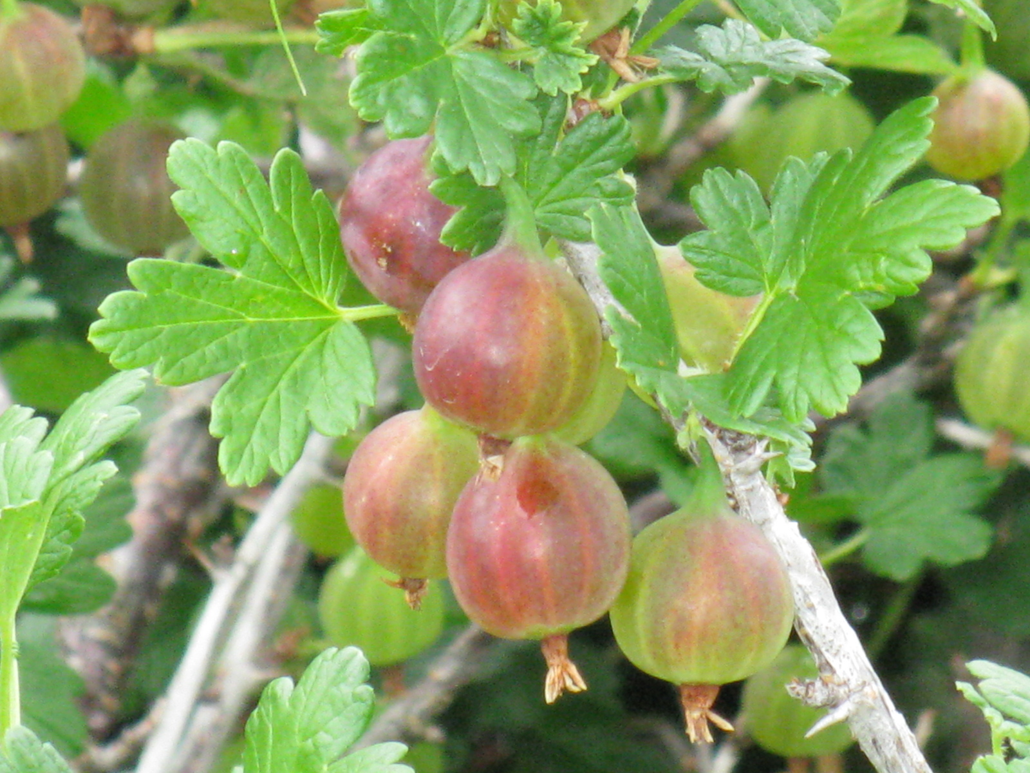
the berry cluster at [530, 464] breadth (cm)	4.6
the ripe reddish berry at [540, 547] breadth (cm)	1.9
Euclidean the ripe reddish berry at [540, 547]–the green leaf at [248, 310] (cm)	4.3
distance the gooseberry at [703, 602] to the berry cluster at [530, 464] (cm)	2.3
